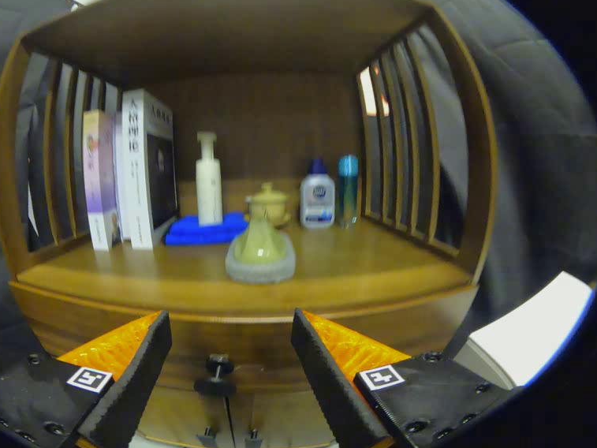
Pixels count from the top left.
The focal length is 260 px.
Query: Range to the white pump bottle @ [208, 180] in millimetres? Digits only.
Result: 407
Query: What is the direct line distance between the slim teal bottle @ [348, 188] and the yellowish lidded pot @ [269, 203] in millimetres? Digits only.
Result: 147
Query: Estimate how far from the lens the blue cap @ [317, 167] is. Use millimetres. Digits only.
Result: 448
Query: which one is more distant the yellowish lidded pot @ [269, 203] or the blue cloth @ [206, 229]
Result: yellowish lidded pot
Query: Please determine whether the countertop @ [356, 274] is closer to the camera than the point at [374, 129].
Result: Yes.
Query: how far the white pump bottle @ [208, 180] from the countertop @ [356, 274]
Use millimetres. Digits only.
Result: 292
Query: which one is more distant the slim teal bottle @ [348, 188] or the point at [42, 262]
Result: slim teal bottle @ [348, 188]
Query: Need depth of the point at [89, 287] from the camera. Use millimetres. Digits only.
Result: 189
